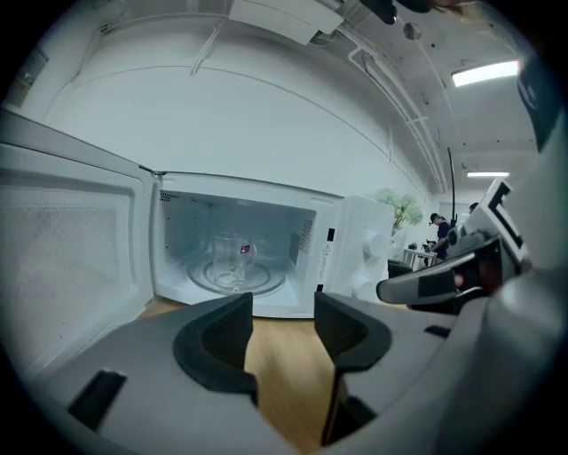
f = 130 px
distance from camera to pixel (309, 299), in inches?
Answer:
9.3 inches from the camera.
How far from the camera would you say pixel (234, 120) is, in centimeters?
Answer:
The depth is 81.7 centimeters.
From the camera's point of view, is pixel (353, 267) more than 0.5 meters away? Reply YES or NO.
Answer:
NO
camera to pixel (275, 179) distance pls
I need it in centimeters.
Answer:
Somewhere near 100.4 centimeters.
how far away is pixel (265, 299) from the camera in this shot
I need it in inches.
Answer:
Maybe 9.8 inches.
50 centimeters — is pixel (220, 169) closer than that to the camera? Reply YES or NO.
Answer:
NO
